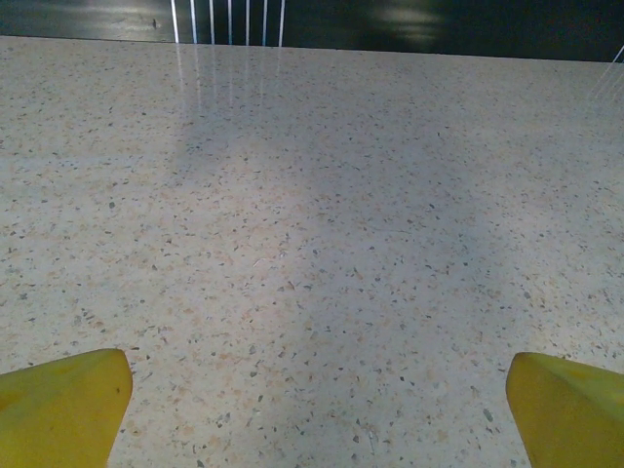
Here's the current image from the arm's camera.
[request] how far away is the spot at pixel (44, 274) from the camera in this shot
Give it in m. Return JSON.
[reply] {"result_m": 0.193}
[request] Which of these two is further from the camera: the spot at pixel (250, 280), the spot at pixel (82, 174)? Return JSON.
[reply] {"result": "spot at pixel (82, 174)"}
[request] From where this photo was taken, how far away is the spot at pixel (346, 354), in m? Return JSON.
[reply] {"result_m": 0.185}
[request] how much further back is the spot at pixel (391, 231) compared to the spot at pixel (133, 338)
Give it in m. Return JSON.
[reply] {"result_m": 0.072}
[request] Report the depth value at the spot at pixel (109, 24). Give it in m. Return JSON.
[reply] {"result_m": 0.381}
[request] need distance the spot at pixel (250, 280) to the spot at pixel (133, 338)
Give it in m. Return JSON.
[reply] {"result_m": 0.063}
